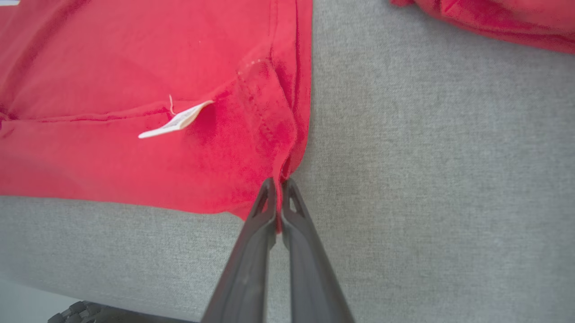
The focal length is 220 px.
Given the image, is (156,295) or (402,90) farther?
(156,295)

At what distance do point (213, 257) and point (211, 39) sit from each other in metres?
0.145

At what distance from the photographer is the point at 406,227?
0.400 feet

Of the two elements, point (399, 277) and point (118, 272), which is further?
point (118, 272)

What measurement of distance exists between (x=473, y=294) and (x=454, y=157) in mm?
77

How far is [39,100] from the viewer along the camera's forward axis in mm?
167

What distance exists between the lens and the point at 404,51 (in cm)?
12.8

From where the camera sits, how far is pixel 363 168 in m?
0.126

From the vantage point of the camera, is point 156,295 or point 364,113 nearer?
point 364,113

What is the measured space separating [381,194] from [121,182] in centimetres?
16.7

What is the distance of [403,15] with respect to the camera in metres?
0.132

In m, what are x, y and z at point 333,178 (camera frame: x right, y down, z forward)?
(0.028, 0.011, 0.129)

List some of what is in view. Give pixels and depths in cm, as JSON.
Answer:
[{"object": "label", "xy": [175, 122], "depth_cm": 13.1}]

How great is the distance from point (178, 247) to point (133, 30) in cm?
16.0

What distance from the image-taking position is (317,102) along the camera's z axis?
0.133 metres

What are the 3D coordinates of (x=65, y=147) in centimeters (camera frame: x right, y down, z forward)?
(-16.2, -0.9, 15.6)

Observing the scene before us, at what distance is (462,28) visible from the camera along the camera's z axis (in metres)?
0.117

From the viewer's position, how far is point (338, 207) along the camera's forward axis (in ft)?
0.420
